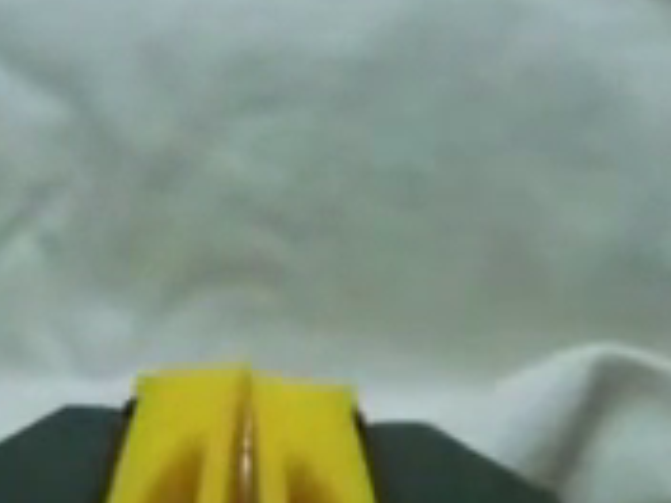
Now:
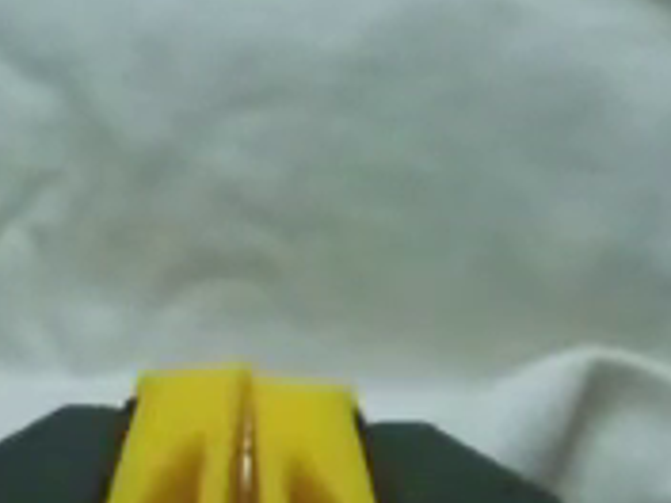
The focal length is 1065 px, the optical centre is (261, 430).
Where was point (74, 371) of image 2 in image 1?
[81, 375]
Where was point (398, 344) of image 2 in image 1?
[404, 345]
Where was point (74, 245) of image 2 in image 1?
[82, 251]
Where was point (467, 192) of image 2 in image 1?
[473, 192]
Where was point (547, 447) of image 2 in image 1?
[553, 446]
